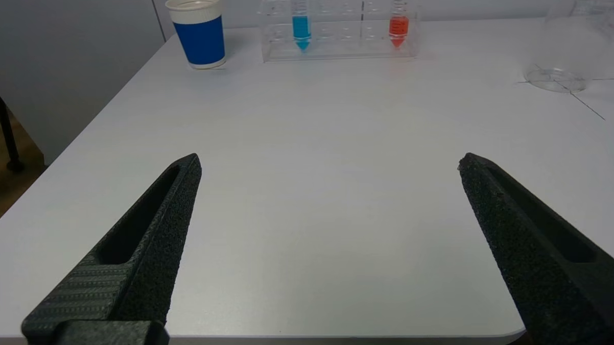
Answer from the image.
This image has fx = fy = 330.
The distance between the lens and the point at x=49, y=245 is 26.4 cm.
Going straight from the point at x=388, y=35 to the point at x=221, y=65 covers 26.7 cm.
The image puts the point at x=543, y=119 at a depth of 36.8 cm.
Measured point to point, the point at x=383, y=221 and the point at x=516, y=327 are 10.9 cm apart.
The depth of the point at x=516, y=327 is 20.0 cm.
